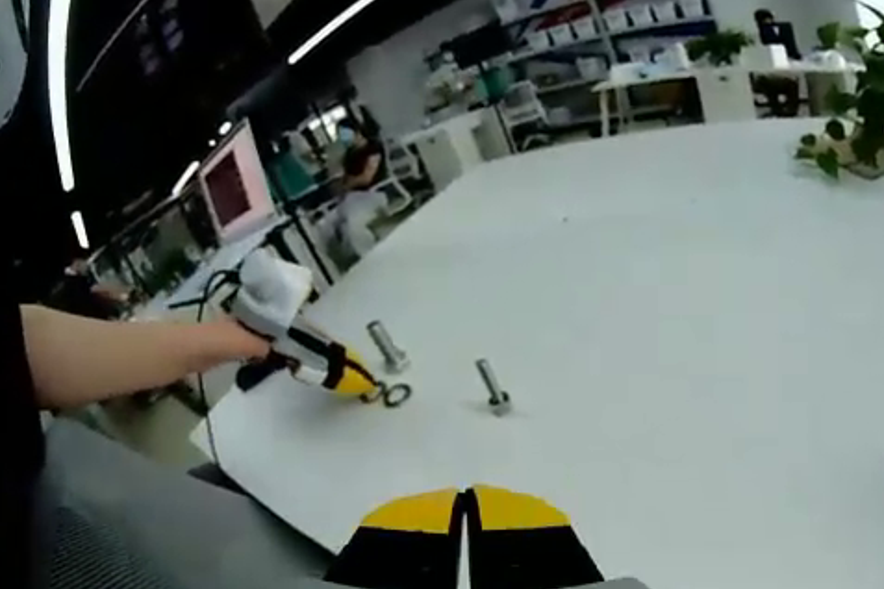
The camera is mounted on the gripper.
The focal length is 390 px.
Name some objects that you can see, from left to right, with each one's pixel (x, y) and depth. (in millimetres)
computer monitor: [232, 182]; 811 mm
metal bolt: [395, 358]; 465 mm
white office chair: [403, 162]; 3765 mm
white desk: [449, 149]; 3425 mm
metal bolt: [499, 399]; 339 mm
green potted plant: [719, 47]; 1959 mm
white desk: [725, 93]; 1935 mm

